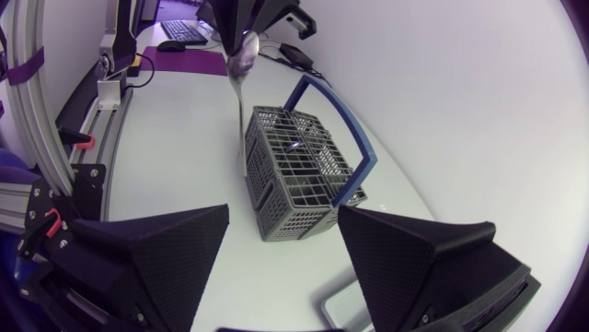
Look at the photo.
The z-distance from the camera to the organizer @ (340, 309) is 27.4 centimeters.
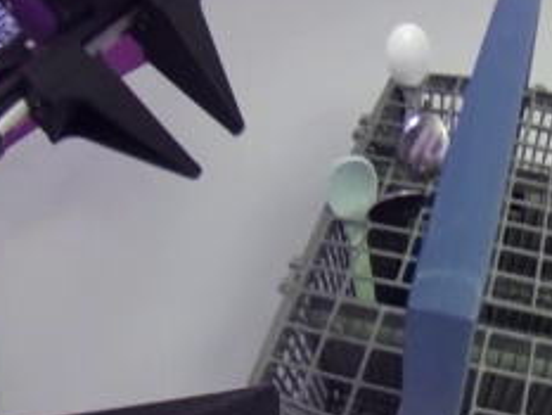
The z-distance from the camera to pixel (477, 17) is 57.9 centimeters.
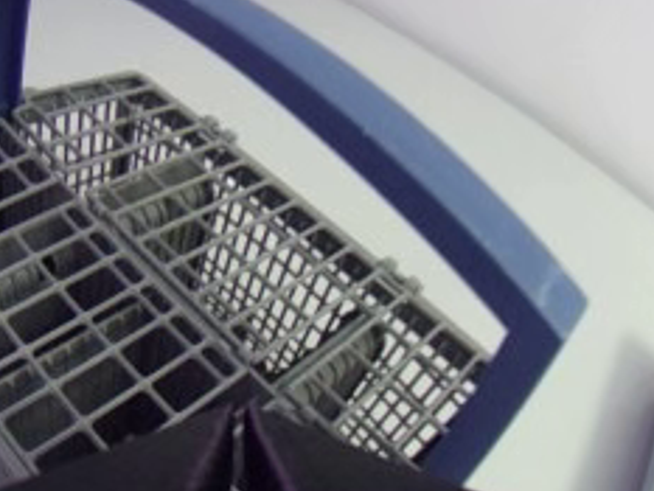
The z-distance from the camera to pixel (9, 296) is 18.1 centimeters.
